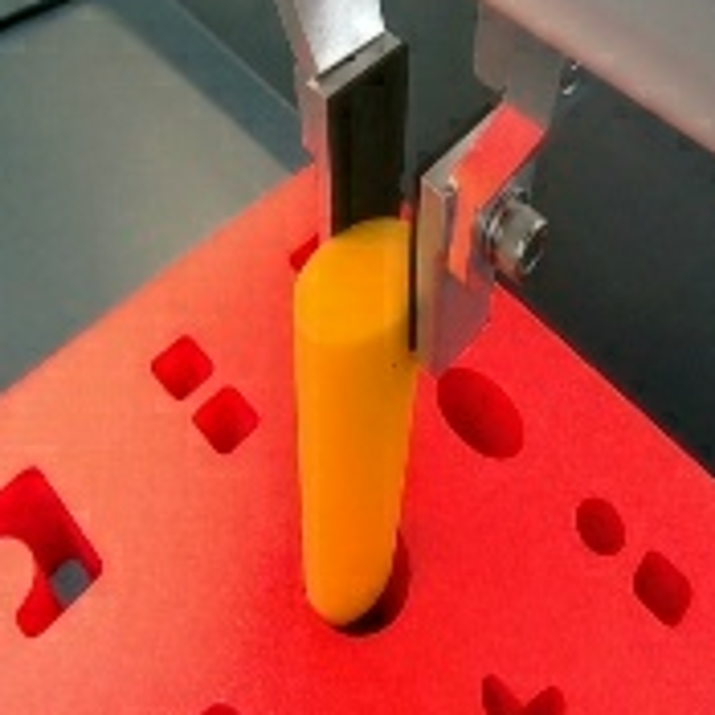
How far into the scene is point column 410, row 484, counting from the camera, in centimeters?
22.2
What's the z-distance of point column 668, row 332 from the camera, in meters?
0.288
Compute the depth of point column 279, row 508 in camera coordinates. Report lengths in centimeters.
21.3
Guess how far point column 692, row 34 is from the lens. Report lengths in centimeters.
6.4
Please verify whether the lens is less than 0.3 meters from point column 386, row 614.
yes
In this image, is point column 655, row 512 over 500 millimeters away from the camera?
no
